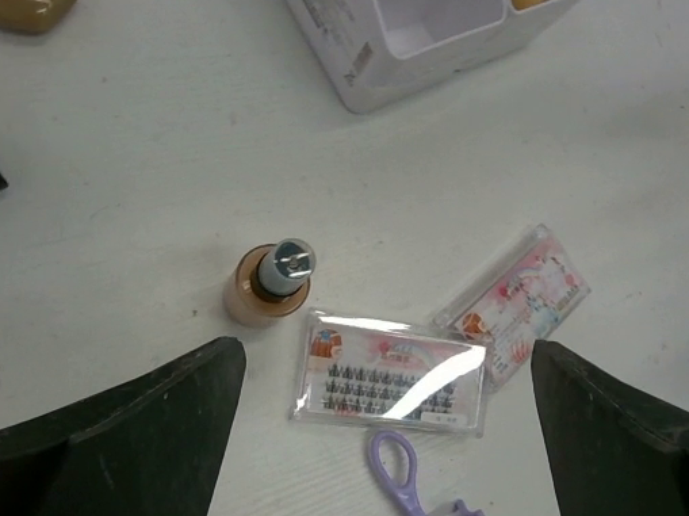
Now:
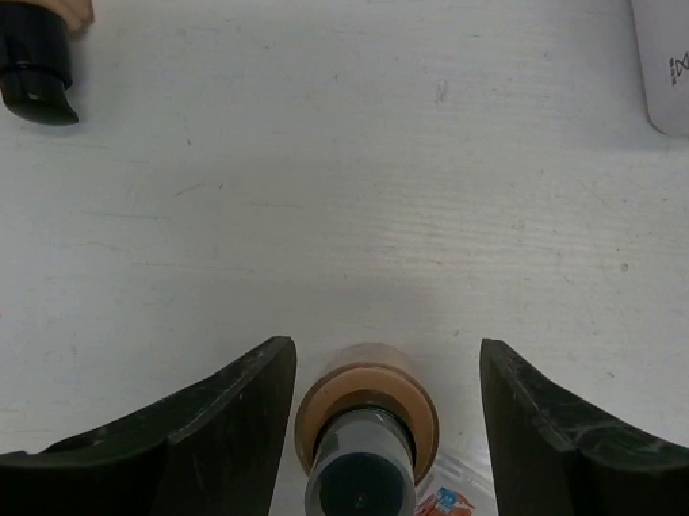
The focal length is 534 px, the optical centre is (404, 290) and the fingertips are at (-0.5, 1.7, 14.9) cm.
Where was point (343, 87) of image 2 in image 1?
[175, 129]
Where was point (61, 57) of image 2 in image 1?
out of view
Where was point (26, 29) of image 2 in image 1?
out of view
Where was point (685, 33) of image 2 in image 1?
[346, 61]
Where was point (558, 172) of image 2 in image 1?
[312, 147]
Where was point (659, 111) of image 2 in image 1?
[350, 102]
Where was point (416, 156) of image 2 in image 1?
[233, 158]
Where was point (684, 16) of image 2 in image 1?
[342, 54]
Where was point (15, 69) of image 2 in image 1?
out of view
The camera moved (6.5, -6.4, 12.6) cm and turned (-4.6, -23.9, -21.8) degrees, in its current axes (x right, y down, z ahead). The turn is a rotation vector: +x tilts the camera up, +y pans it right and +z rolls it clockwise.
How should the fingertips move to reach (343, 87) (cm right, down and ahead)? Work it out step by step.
Match in image 1: (175, 129)
Lens distortion: small
Without the rotation = (175, 129) rotated by (4.6, 23.9, 21.8) degrees = (482, 62)
Disparity in x = 482 − 343 = 139 px
Pixels from centre = 482 − 404 = 78 px
Depth = (focal length × move right − pixels from centre × move ahead) / disparity = (534 × 6.5 − 78 × 12.6) / 139 = (3471 − 982.8) / 139 = 2488.2 / 139 = 17.9 cm
Right of the camera = (x − centre x) × depth / focal length = (343 − 404) × 17.9 / 534 = -2.0 cm
Down from the camera = (y − centre y) × depth / focal length = (87 − 290) × 17.9 / 534 = -6.8 cm
Offset = (right, down, depth) − fingertips = (-2.0, -6.8, 17.9) − (-0.5, 1.7, 14.9) = (-1.5, -8.5, 3.0) cm
Would the fingertips close on that exact spot? no
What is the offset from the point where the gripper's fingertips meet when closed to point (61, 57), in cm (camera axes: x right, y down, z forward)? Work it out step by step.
Match in image 1: out of view, so can't triangulate
Estimated depth ≈ 16.4 cm
Right of the camera ≈ -10.7 cm
Down from the camera ≈ -7.3 cm
Offset = (right, down, depth) − fingertips = (-10.7, -7.3, 16.4) − (-0.5, 1.7, 14.9) = (-10.2, -9.0, 1.5) cm
Would the fingertips close on that exact spot? no
